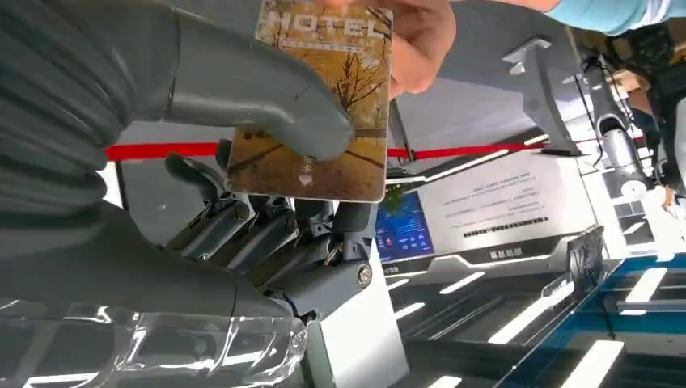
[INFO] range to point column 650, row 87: 1.21 m
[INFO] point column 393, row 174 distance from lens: 1.30 m
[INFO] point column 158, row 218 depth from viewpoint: 3.14 m
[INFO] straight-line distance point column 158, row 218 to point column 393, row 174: 2.62 m
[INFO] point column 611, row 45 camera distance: 1.30 m
